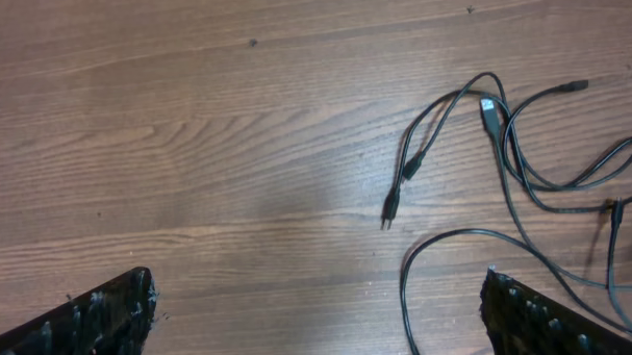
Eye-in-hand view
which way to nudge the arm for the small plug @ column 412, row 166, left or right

From what I can see, right.

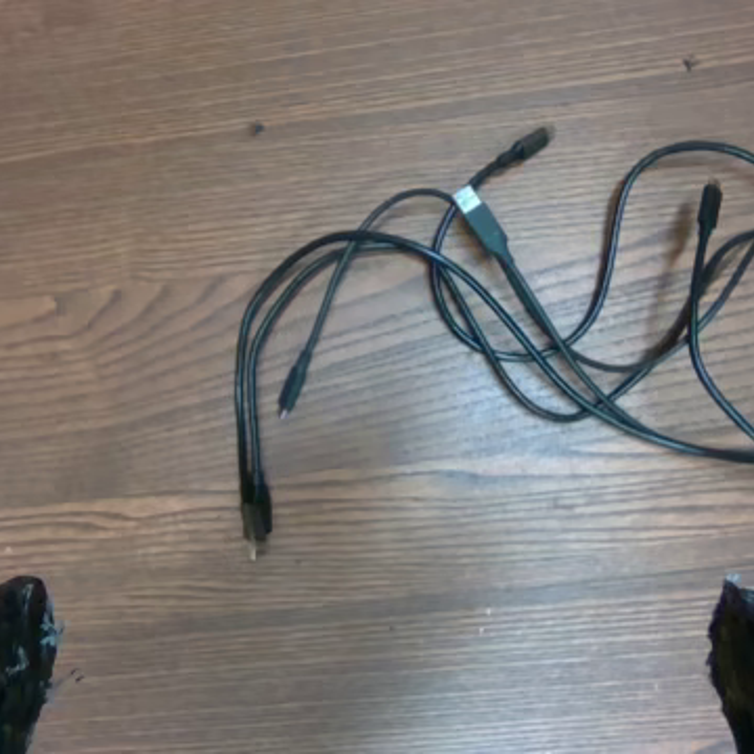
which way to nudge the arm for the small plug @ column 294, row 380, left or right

From what I can see, left.

